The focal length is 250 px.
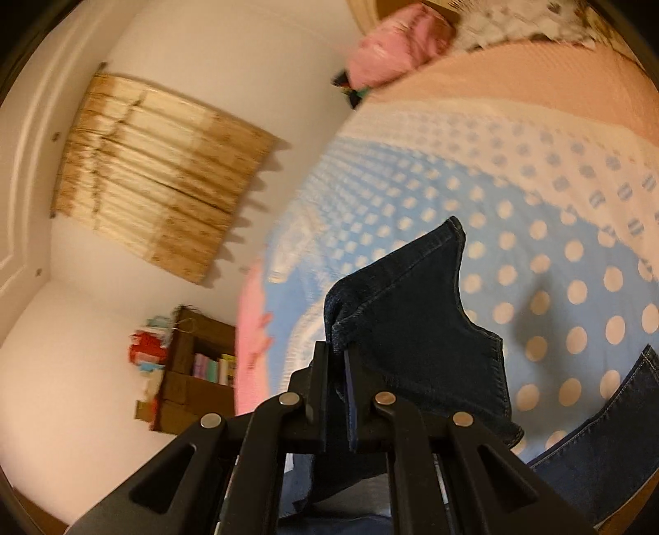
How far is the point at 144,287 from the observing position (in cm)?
210.7

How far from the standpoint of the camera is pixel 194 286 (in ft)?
7.521

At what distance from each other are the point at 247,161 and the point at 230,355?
1.836 meters

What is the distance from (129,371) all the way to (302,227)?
230.7 cm

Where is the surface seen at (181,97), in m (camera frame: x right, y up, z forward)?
(-1.203, 1.505, 1.345)

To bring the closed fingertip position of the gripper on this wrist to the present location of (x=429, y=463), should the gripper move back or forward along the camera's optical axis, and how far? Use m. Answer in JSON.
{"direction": "back", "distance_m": 0.086}

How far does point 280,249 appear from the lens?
1.156 meters

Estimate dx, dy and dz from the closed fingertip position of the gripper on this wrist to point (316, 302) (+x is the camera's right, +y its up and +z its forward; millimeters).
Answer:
(-42, -17, 594)

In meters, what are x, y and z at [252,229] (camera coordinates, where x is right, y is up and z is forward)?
(-0.711, 0.489, 2.189)

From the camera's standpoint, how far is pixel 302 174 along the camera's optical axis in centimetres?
203.9

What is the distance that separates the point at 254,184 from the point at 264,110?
2.140ft

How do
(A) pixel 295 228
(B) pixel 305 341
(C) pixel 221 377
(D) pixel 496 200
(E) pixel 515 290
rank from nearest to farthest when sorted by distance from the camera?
(E) pixel 515 290, (D) pixel 496 200, (B) pixel 305 341, (A) pixel 295 228, (C) pixel 221 377

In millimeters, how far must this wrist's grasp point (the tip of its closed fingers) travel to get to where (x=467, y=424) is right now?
83

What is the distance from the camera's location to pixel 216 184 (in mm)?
1808

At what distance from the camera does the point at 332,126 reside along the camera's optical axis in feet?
6.077

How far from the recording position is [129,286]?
2.036 meters

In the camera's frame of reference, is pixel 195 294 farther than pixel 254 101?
Yes

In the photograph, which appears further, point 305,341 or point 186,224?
point 186,224

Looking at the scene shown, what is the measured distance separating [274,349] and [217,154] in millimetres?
1684

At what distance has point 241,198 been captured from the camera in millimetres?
2009

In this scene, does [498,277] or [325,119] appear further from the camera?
[325,119]

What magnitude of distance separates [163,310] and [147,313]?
0.222 meters

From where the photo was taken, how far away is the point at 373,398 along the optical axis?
7.1 centimetres

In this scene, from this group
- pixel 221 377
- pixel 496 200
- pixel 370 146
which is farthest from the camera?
pixel 221 377

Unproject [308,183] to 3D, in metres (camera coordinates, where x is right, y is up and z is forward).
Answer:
(-0.118, 0.535, 1.270)

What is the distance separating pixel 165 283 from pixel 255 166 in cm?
146.7

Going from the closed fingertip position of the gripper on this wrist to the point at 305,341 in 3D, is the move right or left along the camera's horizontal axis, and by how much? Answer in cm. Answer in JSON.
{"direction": "left", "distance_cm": 7.2}
